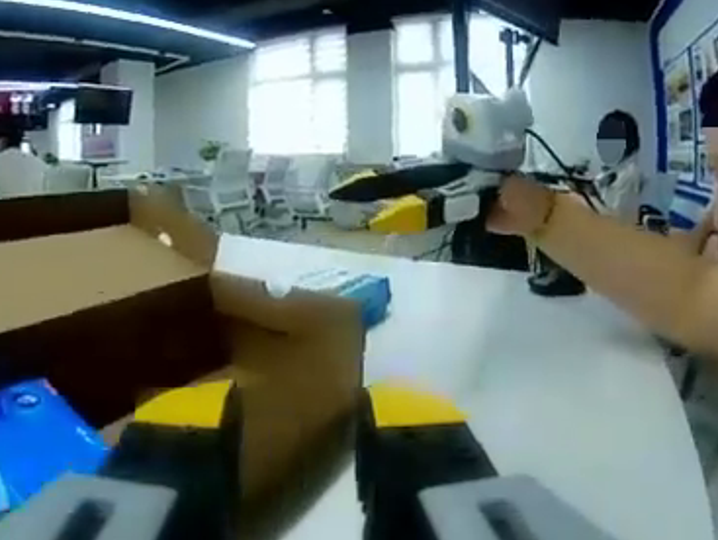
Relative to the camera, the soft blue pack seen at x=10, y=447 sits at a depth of 13.6 cm.
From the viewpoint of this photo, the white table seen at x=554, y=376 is 35.9 cm away.
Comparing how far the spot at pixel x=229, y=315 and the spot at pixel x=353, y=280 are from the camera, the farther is the spot at pixel x=353, y=280.
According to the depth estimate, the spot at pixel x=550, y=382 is 35.1 cm from the camera.
